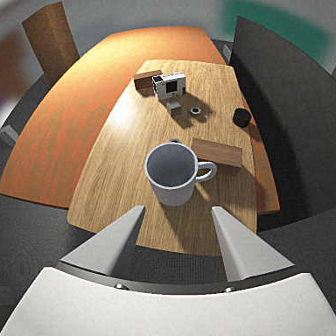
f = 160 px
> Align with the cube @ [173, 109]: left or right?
left
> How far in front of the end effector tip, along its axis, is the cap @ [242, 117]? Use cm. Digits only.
28
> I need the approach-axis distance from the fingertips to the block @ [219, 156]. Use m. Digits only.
0.19
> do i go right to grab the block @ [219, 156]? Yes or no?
yes
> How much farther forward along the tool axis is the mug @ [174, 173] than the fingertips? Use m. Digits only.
0.20
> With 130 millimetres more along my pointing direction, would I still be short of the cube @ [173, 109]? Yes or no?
yes
